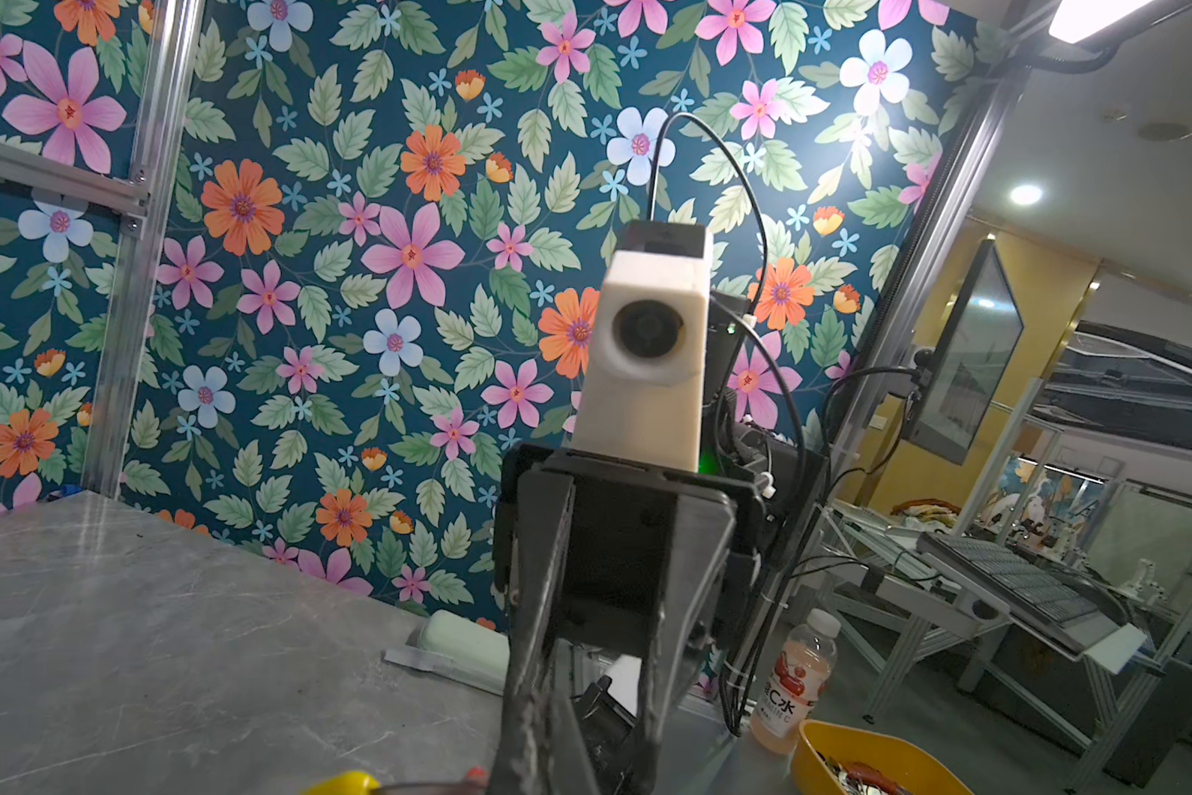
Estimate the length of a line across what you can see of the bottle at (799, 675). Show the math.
Real size ≈ 19.9 cm
Edge pixels: (764, 746), (830, 614)
Size in pixels = √((830 − 764)² + (746 − 614)²) = 148 px
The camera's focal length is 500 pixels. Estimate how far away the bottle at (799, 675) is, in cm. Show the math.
Depth = focal length × real size ÷ size in pixels = 500 × 19.9 ÷ 148 = 67.2 cm
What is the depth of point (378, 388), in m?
0.75
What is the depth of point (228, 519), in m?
0.79
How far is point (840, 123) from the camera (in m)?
0.65
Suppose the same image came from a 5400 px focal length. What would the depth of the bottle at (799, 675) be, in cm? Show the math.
Depth = focal length × real size ÷ size in pixels = 5400 × 19.9 ÷ 148 = 726.1 cm
